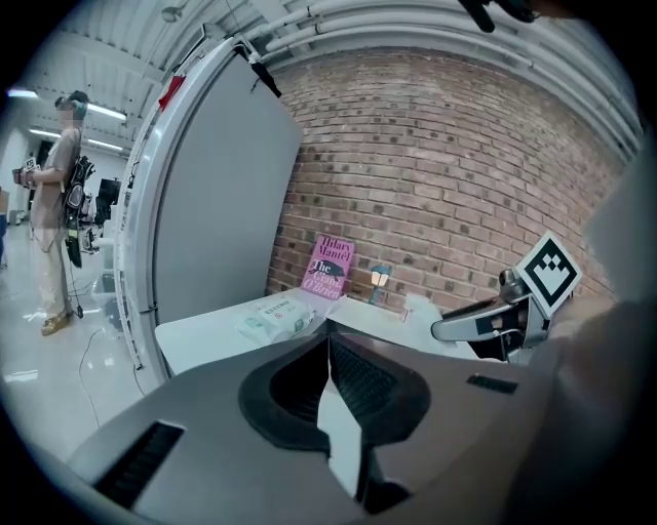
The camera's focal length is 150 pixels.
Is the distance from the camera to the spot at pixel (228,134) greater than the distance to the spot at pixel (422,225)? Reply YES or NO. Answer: NO.
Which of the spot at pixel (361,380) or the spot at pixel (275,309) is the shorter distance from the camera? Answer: spot at pixel (361,380)
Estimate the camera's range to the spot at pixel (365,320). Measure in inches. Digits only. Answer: 12.3
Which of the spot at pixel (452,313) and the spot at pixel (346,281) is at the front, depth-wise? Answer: spot at pixel (452,313)
